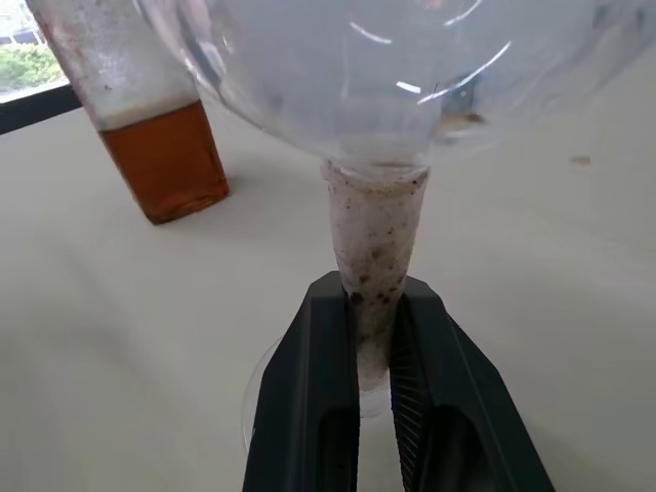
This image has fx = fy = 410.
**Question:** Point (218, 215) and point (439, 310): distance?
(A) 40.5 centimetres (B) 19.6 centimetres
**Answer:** (B)

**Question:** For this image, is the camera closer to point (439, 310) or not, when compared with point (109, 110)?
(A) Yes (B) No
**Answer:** (A)

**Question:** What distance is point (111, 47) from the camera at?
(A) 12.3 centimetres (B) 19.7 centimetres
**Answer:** (B)

